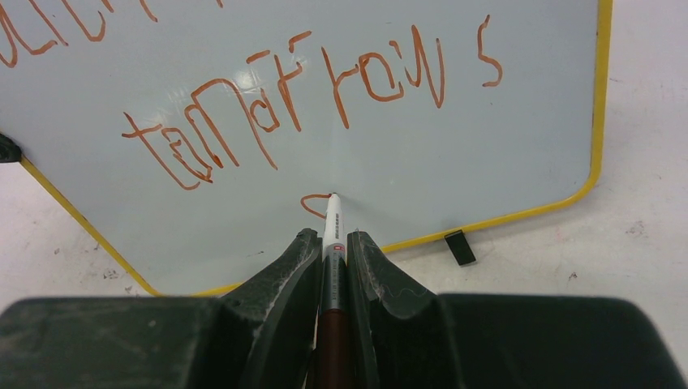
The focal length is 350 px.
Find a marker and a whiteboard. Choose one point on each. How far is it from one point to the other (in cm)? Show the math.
Marker: pixel (333, 358), depth ≈ 8.7 cm
Whiteboard: pixel (196, 111), depth ≈ 20.5 cm
Difference in the image plane ≈ 12.1 cm
Depth difference = 20.5 − 8.7 = 11.8 cm
Distance = √(difference in the image plane² + depth difference²) = √(12.1² + 11.8²) = 16.9 cm
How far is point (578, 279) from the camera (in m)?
0.233
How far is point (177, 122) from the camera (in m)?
0.209
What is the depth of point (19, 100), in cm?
20.3
